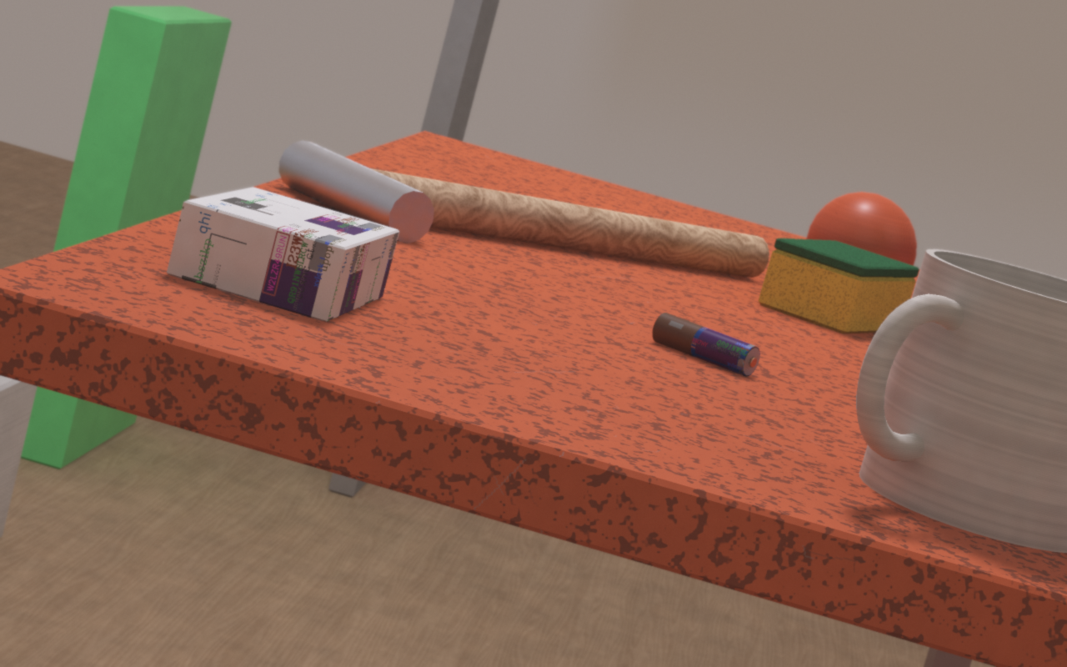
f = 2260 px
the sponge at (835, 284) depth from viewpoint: 122 cm
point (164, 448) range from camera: 330 cm
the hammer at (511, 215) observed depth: 122 cm
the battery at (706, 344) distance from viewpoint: 101 cm
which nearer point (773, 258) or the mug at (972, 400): the mug at (972, 400)
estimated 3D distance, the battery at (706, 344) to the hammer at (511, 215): 23 cm
